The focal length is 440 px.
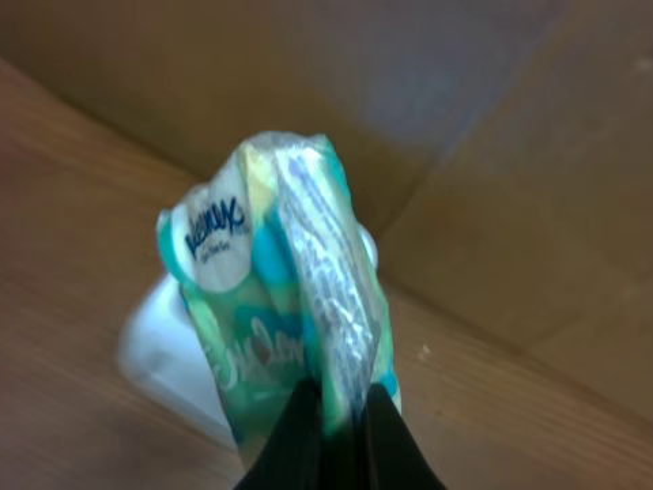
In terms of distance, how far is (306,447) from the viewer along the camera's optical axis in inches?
2.64

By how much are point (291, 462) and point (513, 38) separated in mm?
203

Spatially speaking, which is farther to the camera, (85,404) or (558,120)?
(85,404)

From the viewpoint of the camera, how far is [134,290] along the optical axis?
0.919ft

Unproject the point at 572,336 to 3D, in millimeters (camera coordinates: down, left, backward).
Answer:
(67, -179, -310)

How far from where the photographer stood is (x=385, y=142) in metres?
0.263

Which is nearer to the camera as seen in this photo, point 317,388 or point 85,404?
point 317,388

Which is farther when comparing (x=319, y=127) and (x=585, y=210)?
(x=319, y=127)

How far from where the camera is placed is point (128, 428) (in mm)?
242

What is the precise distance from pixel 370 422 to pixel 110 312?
238mm

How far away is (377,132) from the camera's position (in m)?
0.261

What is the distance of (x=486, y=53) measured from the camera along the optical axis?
20.5cm

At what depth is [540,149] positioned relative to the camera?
0.224 m

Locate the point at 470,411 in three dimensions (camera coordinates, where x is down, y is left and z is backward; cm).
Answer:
(11.7, -10.1, -30.2)

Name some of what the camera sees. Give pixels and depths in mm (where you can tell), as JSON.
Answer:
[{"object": "white barcode scanner", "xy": [165, 366], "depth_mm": 239}, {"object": "teal-and-green tissue pack", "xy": [278, 278]}, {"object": "cardboard wall", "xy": [576, 162], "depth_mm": 221}]

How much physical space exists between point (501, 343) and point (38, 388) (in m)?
0.305

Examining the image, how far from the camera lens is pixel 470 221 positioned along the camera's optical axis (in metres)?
0.274
